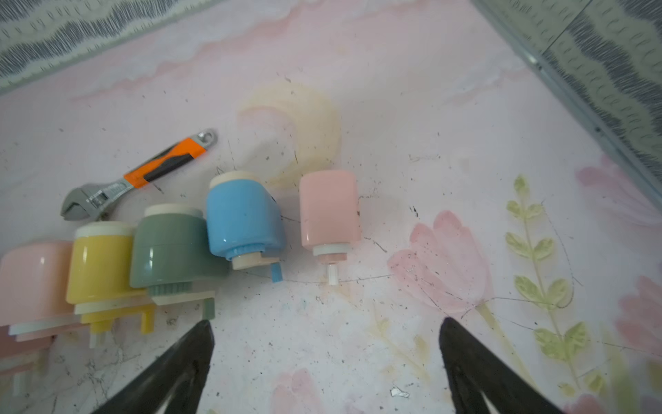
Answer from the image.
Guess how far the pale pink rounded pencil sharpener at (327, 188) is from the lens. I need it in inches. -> Roughly 8.0 in.
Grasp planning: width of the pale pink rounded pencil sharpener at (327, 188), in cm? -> Roughly 5.1 cm.
